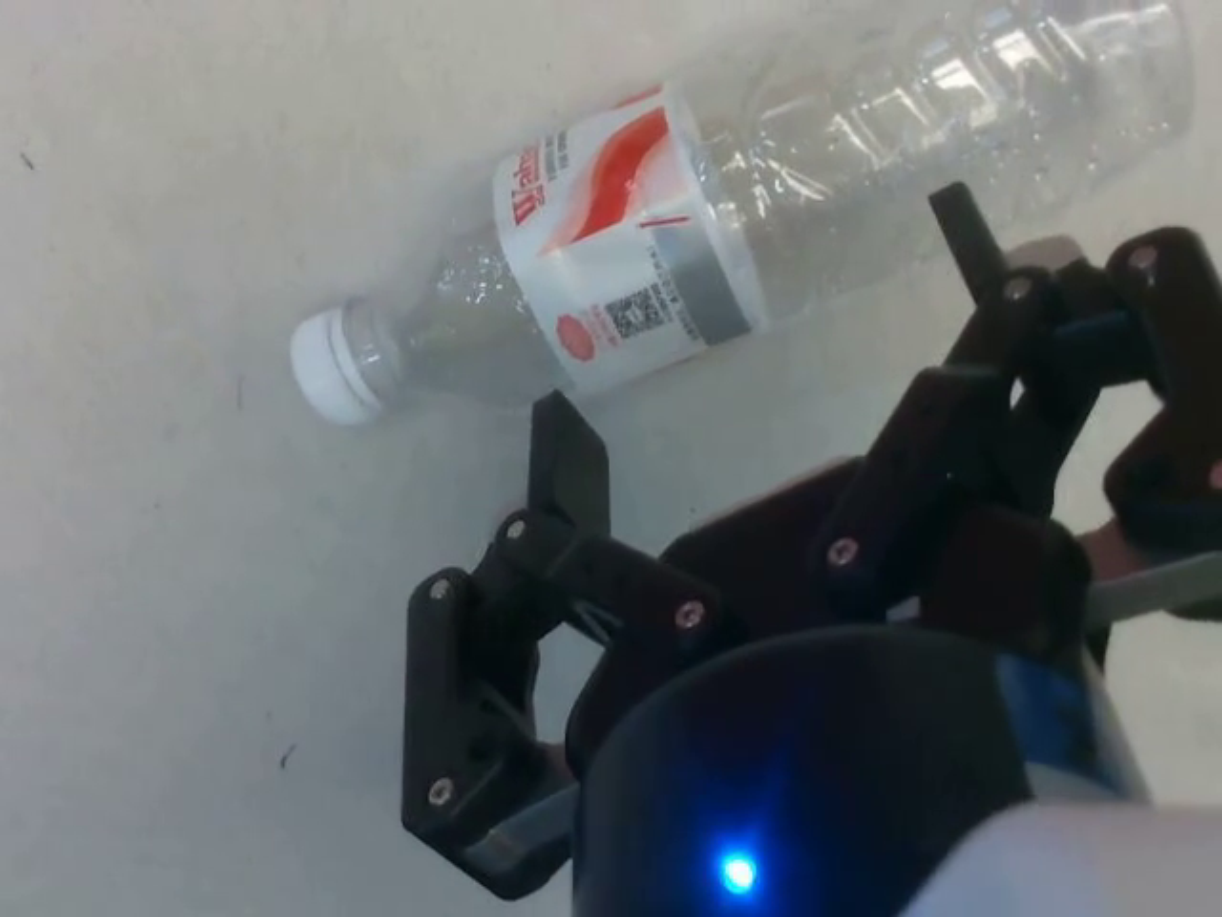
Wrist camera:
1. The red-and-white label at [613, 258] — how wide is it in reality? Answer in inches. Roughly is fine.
2 inches.
